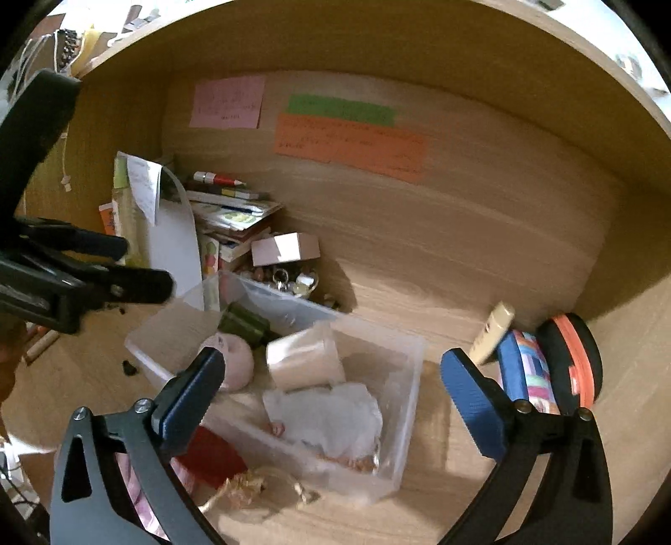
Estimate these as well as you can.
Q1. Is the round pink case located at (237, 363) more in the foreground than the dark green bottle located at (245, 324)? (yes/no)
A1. Yes.

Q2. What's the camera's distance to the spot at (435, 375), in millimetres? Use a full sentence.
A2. Relative to the camera, the spot at (435, 375) sits at a depth of 309 millimetres.

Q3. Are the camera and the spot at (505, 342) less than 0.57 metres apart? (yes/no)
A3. Yes.

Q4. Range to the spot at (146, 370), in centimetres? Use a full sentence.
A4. The spot at (146, 370) appears at a camera distance of 19.1 centimetres.

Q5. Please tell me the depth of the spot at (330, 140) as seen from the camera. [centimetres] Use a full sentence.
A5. The camera is separated from the spot at (330, 140) by 30.7 centimetres.

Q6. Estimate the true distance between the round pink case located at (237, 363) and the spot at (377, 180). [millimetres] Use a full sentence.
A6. The real-world distance between the round pink case located at (237, 363) and the spot at (377, 180) is approximately 271 millimetres.

